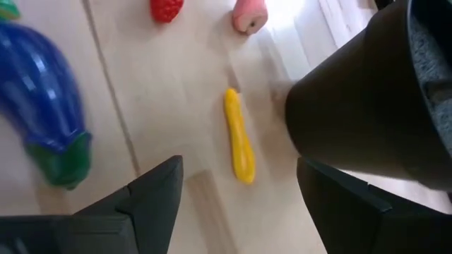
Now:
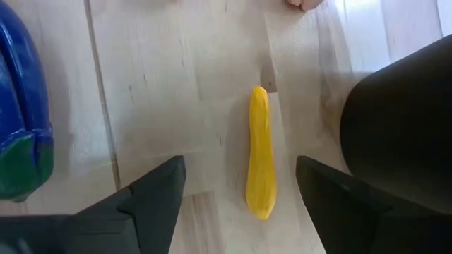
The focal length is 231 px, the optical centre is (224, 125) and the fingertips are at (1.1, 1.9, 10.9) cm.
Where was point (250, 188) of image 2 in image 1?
[237, 162]
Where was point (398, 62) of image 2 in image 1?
[315, 69]
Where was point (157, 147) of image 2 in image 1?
[164, 140]
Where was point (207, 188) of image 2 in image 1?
[204, 167]
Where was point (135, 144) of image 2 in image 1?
[147, 141]
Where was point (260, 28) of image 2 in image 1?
[222, 49]
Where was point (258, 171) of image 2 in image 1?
[241, 149]
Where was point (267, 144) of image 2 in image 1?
[242, 127]
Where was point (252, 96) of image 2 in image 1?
[225, 96]
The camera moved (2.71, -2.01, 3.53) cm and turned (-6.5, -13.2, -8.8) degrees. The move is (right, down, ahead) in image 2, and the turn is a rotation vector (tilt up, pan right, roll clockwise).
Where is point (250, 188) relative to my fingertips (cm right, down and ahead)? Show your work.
Same point in image 1: (237, 162)
Lens distortion: small
Corrected for the turn = (237, 162) rotated by (6.5, 13.2, 8.8) degrees = (287, 142)
Disparity in y = 142 - 188 = -46 px
Pixels from centre = 142 - 125 = 17 px
Depth = (focal length · move down - pixels from centre · move ahead) / disparity = (231 · (-2.01) - 17 · 3.53) / (-46) = (-464.31 - 60.01) / (-46) = -524.32 / (-46) = 11.4 cm
Right of the camera = (x - centre x) · depth / focal length = (250 - 224) · 11.4 / 231 = 1.3 cm
Down from the camera = (y - centre y) · depth / focal length = (188 - 125) · 11.4 / 231 = 3.1 cm
From the fingertips = (right, down, depth) - fingertips = (1.3, 3.1, 11.4) - (1.1, 1.9, 10.9) = (0.2, 1.2, 0.5) cm
Between the fingers? maybe
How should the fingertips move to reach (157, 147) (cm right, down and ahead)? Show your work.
Same point in image 1: (164, 140)
Lens distortion: small
Corrected for the turn = (164, 140) rotated by (6.5, 13.2, 8.8) degrees = (219, 109)
Disparity in x = 219 - 157 = 62 px
Pixels from centre = 219 - 224 = -5 px
Depth = (focal length · move right - pixels from centre · move ahead) / disparity = (231 · 2.71 - (-5) · 3.53) / 62 = (626.01 - (-17.65)) / 62 = 643.66 / 62 = 10.4 cm
Right of the camera = (x - centre x) · depth / focal length = (157 - 224) · 10.4 / 231 = -3.0 cm
Down from the camera = (y - centre y) · depth / focal length = (147 - 125) · 10.4 / 231 = 1.0 cm
From the fingertips = (right, down, depth) - fingertips = (-3.0, 1.0, 10.4) - (1.1, 1.9, 10.9) = (-4.1, -0.9, -0.5) cm
Between the fingers? maybe
